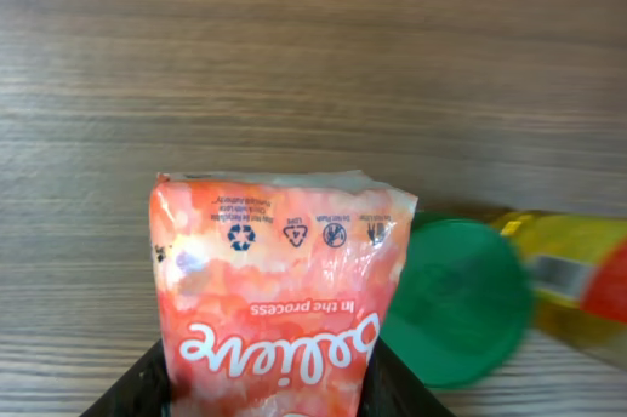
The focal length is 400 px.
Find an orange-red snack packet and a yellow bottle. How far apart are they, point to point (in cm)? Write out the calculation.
Orange-red snack packet: pixel (281, 244), depth: about 6.5 cm
Yellow bottle: pixel (588, 255), depth: about 16.5 cm
Gap across the image: about 13.3 cm
Depth gap = 16.5 - 6.5 = 10.0 cm
Total distance = sqrt(gap across the image^2 + depth gap^2) = sqrt(13.3^2 + 10.0^2) = 16.6 cm
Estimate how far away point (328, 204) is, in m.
0.065
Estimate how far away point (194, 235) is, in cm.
6.4
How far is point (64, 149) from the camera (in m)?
0.213
